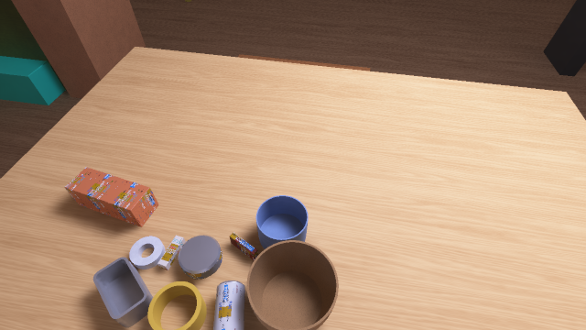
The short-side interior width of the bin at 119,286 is 5.4 cm.
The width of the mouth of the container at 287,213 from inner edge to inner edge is 10.4 cm.
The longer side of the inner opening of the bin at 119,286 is 9.9 cm.
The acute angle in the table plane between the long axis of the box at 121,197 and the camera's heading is 71°.
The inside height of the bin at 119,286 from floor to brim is 4.8 cm.
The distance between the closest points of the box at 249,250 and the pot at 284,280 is 3.9 cm.
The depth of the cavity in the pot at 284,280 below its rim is 9.1 cm.
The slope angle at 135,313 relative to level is 89°.
